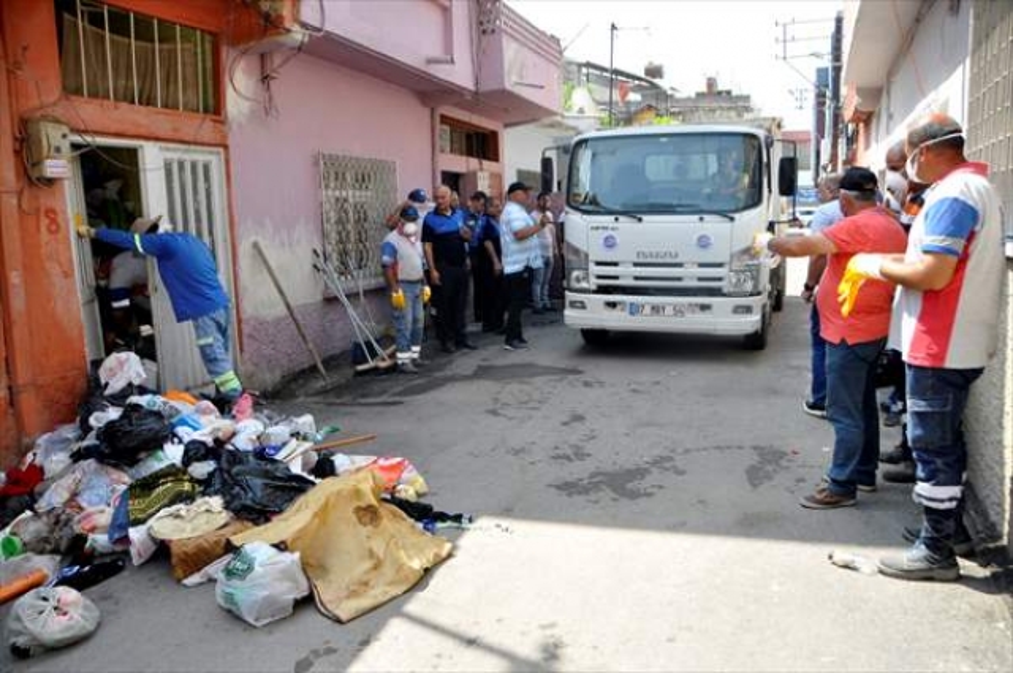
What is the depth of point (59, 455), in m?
4.914
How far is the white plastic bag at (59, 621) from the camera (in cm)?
322.1
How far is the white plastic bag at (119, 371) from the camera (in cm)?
536.7
